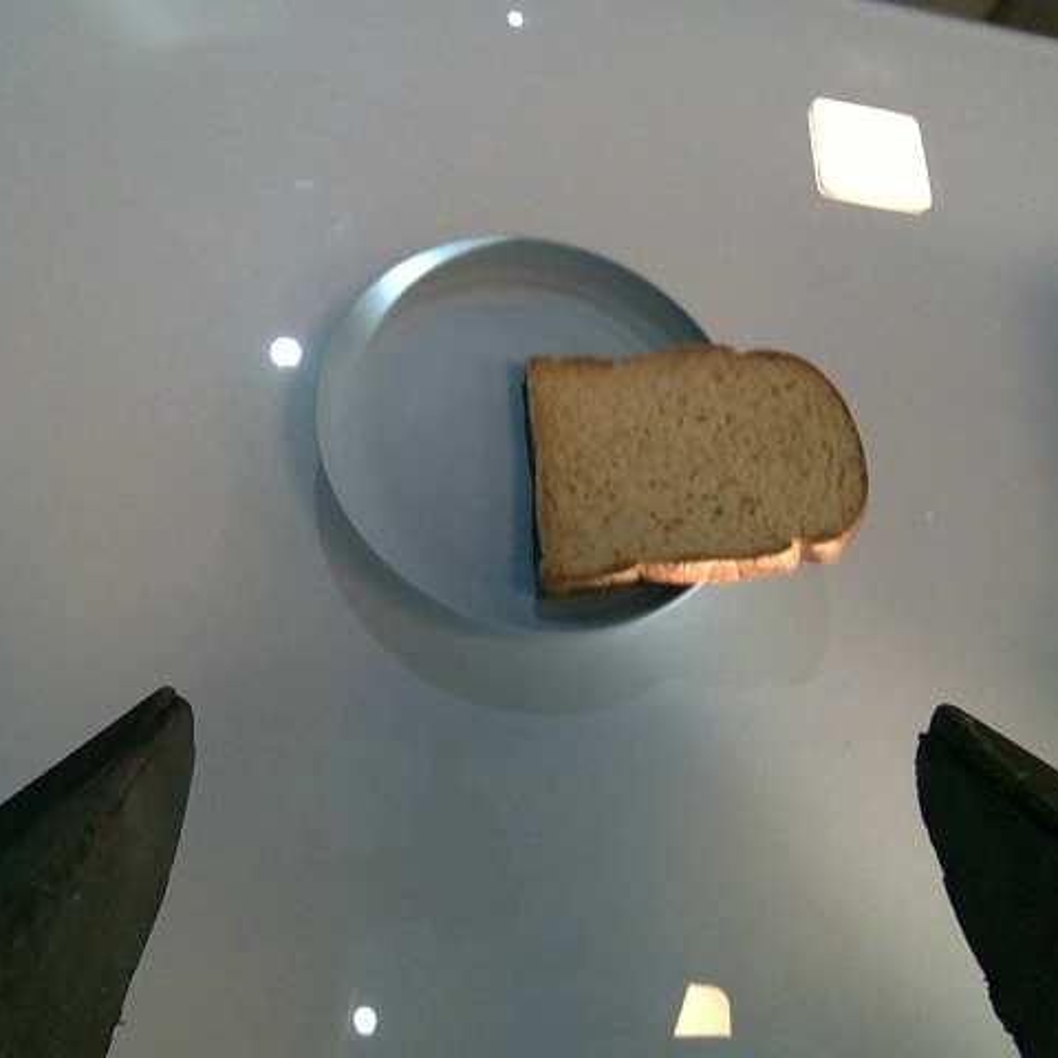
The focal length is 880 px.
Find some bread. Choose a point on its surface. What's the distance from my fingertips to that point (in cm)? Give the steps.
Where the fingertips would meet: pixel (548, 727), depth ≈ 10.2 cm
Bread: pixel (693, 463), depth ≈ 37.9 cm
Ahead = object depth - fingertip depth = 37.9 - 10.2 = 27.7 cm
Right of the fingertips ≈ 8.7 cm
Down from the fingertips ≈ -5.5 cm
Distance = √(ahead² + right² + down²) = √(27.7² + 8.7² + (-5.5)²) = 29.6 cm
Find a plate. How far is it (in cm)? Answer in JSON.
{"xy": [417, 422], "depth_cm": 40.0}
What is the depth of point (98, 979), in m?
0.08
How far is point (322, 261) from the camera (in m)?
0.43
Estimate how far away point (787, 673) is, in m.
0.38
